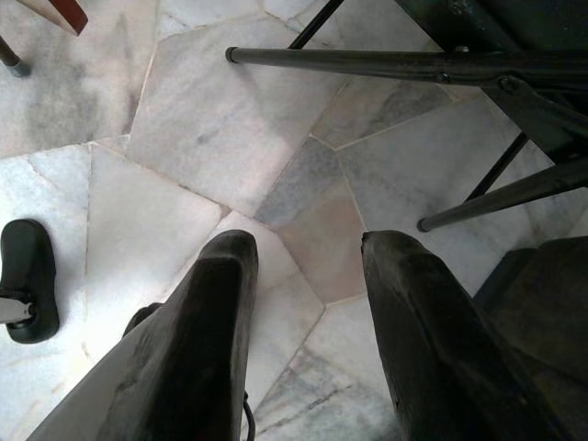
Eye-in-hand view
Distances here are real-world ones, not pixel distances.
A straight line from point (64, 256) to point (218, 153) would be 30.3 centimeters long.
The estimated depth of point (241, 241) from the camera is 8.7 centimeters.
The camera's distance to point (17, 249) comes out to 57.8 centimeters.
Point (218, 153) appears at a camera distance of 62.7 centimeters.
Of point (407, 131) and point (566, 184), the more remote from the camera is point (407, 131).
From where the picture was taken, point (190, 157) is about 62.2 centimeters away.
